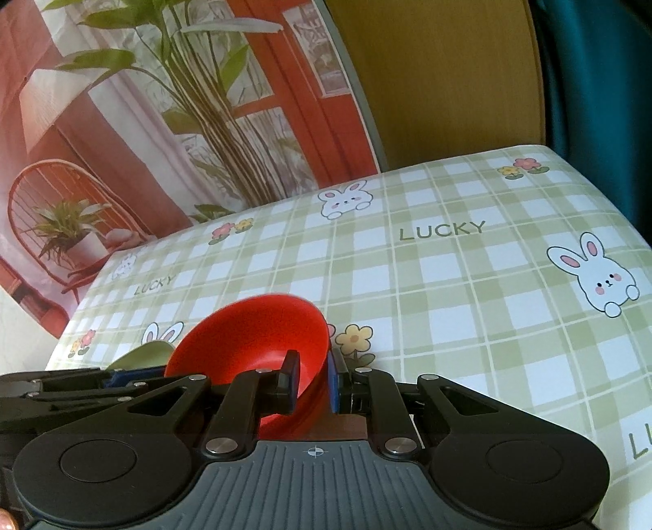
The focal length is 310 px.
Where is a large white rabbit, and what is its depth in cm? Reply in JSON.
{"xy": [354, 197], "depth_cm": 40.5}
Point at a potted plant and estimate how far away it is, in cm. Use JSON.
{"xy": [69, 230], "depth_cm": 58.8}
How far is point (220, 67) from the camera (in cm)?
35.3
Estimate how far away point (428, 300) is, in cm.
24.8
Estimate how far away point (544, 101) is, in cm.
30.7
